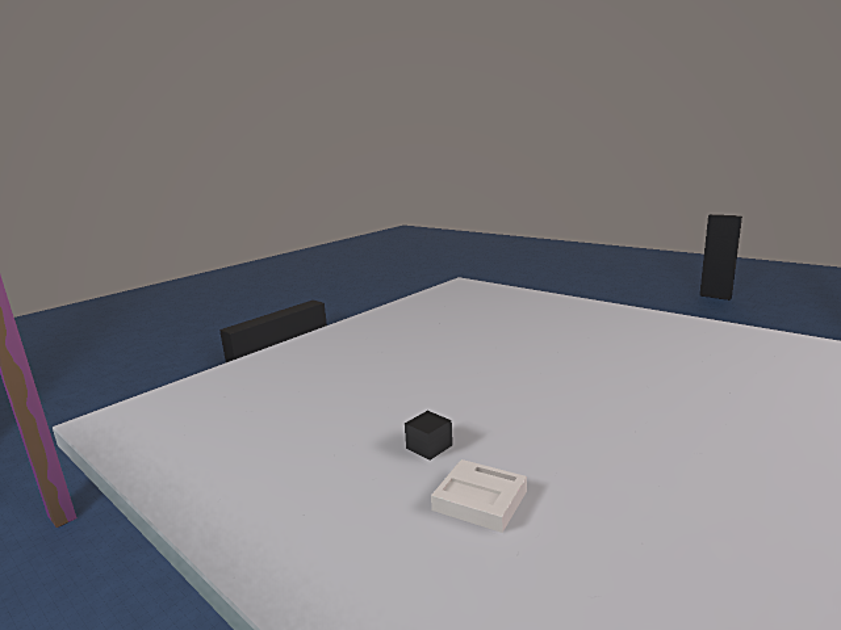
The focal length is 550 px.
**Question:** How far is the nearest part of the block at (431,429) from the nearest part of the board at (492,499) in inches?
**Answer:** 1.6

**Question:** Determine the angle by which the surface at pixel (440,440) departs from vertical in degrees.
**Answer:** 0

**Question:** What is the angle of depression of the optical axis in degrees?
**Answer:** 19

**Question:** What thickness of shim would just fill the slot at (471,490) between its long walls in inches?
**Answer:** 0.8

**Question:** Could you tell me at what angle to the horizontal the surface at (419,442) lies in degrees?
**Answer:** 90

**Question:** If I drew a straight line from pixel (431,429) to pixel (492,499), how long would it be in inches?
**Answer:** 4.3

